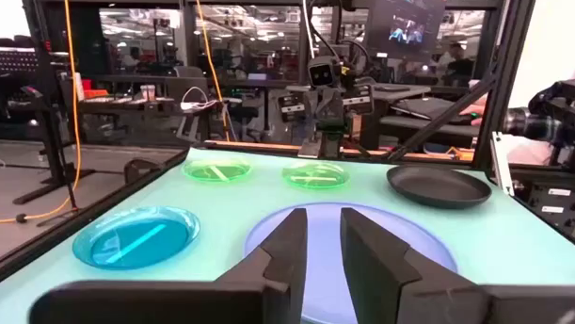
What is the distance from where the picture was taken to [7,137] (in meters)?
3.258

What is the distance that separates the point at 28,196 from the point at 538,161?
2817mm

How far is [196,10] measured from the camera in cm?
312.9

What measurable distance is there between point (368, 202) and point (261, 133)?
2.909m

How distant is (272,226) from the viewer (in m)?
0.463

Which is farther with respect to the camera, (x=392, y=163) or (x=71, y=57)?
(x=71, y=57)

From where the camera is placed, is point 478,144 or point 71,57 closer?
point 478,144

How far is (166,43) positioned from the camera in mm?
3249

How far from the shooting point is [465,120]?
986mm

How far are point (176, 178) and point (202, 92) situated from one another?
165.5 cm

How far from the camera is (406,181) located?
0.652m

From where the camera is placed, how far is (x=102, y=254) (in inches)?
15.20

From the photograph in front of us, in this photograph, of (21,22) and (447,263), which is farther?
(21,22)

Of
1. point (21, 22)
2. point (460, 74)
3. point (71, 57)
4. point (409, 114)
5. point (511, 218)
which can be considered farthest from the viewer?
point (460, 74)

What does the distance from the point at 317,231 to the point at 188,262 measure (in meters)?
0.182

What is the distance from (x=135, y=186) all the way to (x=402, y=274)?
1.958ft

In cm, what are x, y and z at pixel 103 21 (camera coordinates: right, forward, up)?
(-190.9, 318.2, 145.6)

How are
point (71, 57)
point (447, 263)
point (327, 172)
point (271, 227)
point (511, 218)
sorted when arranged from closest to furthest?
1. point (447, 263)
2. point (271, 227)
3. point (511, 218)
4. point (327, 172)
5. point (71, 57)

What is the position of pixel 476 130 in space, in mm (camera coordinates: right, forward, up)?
(586, 928, 98)

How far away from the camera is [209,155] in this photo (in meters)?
0.785

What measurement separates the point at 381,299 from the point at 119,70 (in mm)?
3845

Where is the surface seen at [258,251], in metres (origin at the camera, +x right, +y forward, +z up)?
(-0.007, 0.071, -0.021)

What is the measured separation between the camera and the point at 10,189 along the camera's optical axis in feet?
7.469
